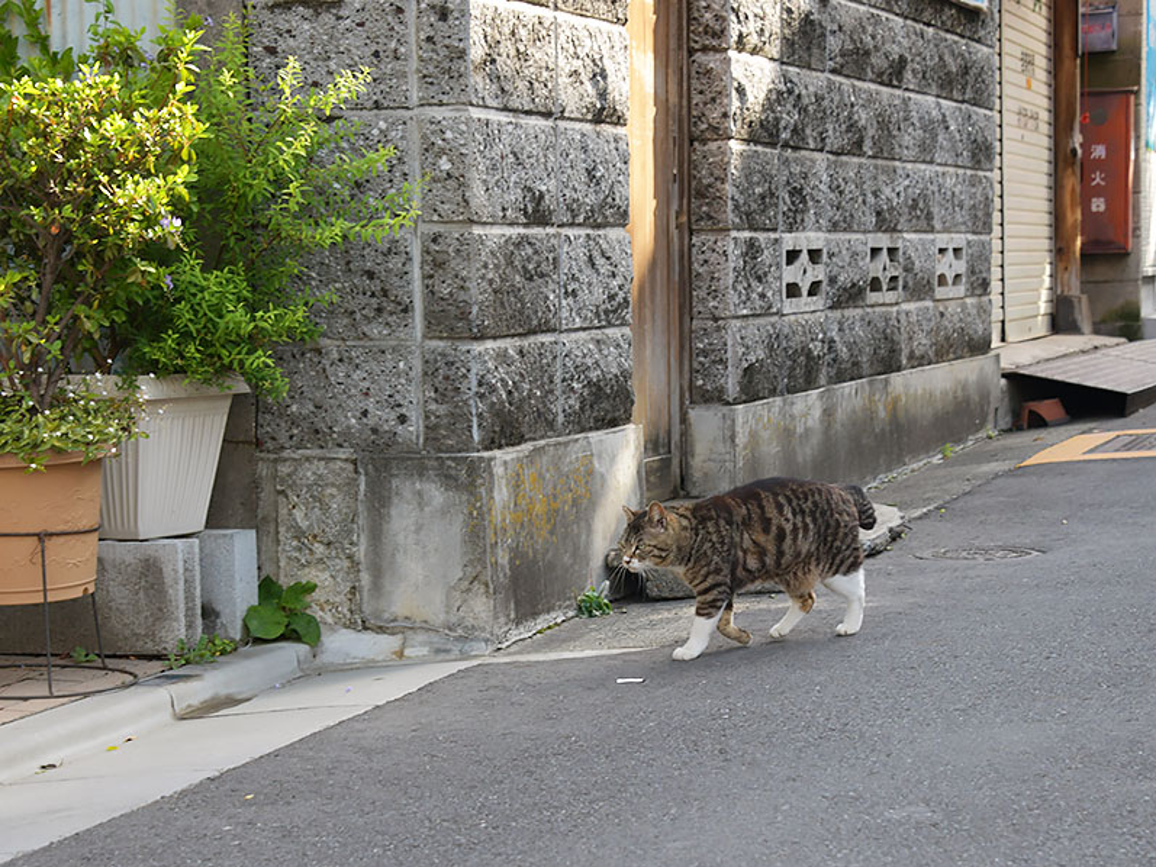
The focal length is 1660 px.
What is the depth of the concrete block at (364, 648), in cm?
720.7
